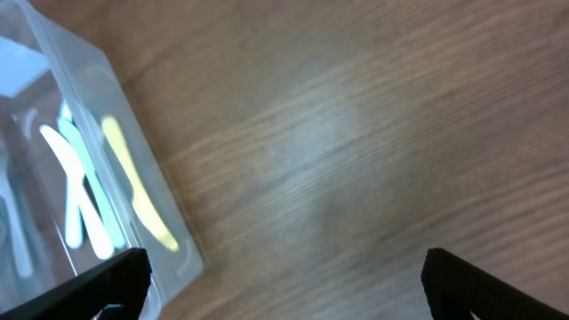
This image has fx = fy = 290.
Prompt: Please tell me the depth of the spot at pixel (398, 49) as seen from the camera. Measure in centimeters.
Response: It's roughly 27.4 centimeters from the lens.

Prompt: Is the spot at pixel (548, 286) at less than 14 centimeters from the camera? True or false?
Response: false

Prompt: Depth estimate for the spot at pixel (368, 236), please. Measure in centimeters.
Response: Approximately 27.4 centimeters.

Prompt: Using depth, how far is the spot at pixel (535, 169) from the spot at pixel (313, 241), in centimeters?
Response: My estimate is 20.4 centimeters.

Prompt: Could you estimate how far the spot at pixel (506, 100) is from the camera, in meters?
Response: Looks like 0.251 meters.

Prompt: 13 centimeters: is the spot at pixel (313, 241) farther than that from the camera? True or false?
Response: true

